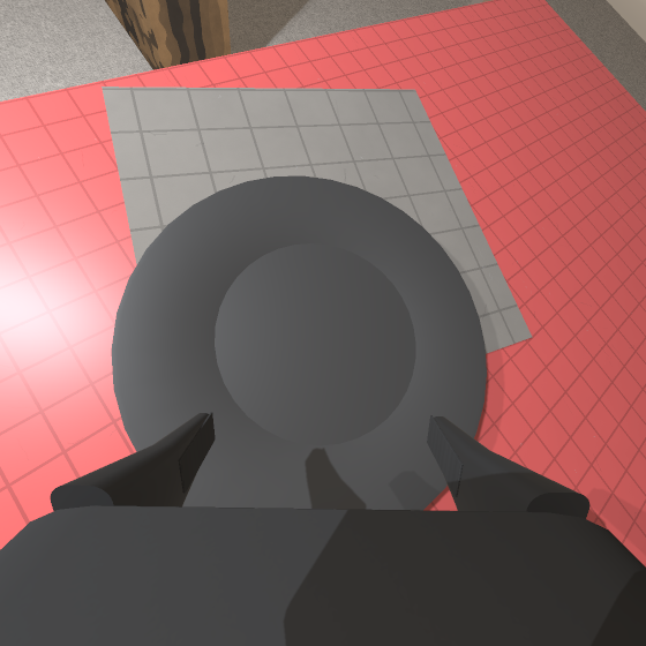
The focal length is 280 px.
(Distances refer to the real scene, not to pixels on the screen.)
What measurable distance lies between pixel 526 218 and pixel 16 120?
0.459m

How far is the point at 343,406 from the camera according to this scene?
200mm

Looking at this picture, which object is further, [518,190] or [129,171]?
[518,190]

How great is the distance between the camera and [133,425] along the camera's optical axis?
0.523 feet

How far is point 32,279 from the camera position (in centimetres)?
18.1

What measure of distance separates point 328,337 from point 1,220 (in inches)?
9.13

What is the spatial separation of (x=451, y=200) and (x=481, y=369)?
174 mm

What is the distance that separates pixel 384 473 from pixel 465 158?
1.076ft

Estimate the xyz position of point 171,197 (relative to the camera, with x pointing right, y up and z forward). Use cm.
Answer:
(-11.7, 9.7, 21.7)

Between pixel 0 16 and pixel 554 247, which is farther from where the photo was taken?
pixel 0 16

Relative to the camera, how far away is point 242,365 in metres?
0.192

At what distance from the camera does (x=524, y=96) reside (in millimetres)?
370

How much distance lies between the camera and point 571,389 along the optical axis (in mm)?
258

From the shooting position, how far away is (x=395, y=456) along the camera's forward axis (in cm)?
19.3

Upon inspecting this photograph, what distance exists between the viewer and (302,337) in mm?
207

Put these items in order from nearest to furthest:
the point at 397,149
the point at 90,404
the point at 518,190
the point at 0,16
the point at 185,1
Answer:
the point at 90,404 → the point at 397,149 → the point at 518,190 → the point at 185,1 → the point at 0,16

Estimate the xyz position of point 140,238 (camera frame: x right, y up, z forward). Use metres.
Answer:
(-0.132, 0.061, 0.203)
